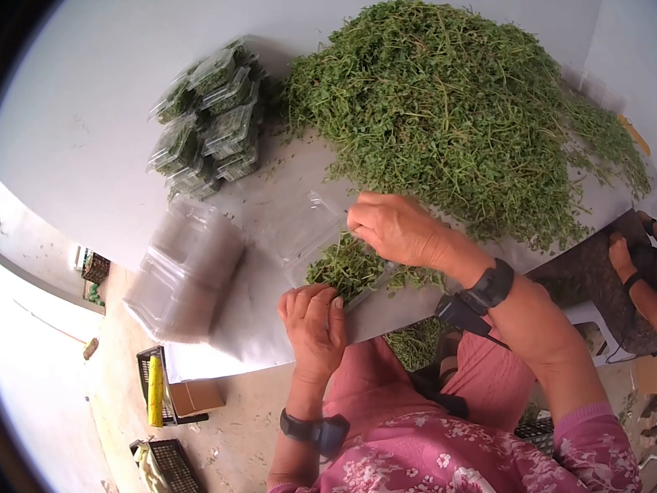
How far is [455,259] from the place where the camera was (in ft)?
0.796

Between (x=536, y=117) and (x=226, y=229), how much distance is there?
0.695 metres

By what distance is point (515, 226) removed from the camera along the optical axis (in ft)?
1.132

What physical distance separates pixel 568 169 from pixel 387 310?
1.703 ft

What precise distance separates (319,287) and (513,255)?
312 mm

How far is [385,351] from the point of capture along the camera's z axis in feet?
1.756

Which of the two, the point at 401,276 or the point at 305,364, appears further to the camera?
the point at 401,276

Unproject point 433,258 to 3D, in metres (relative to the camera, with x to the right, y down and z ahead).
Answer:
(0.110, 0.012, 0.253)

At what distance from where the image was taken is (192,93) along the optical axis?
1.565 ft

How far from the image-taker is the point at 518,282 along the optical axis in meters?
0.219

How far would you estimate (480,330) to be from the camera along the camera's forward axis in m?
0.255

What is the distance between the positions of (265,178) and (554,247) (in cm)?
60.6

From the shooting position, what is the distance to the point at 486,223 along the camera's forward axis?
1.189 ft

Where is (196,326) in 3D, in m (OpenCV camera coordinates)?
(-0.232, 0.133, 0.384)

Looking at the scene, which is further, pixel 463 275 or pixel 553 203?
pixel 553 203

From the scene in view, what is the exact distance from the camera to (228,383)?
1185 mm

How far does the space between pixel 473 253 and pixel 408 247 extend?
0.072m

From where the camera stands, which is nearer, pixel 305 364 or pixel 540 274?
pixel 305 364

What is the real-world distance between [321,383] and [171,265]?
0.948 feet

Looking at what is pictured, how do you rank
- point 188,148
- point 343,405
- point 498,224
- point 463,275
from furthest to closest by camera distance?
point 188,148, point 343,405, point 498,224, point 463,275

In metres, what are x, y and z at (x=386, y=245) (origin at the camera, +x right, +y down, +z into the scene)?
(0.064, -0.001, 0.278)

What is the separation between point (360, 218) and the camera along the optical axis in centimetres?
28.3

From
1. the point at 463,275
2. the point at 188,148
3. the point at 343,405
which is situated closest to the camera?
the point at 463,275
